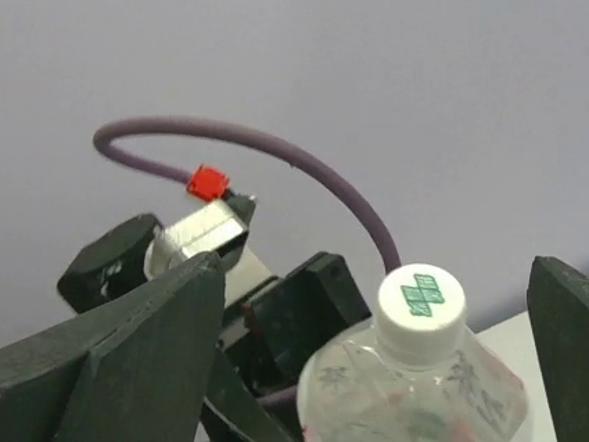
> In image coordinates where y increases downward, which object has the smaller y value: the white cap at <422, 308> or the bottle at <413, 405>?
the white cap
> For someone facing the lens head-on, which arm, right or left, could reach the bottle at <413, 405> without crossing their body?
left
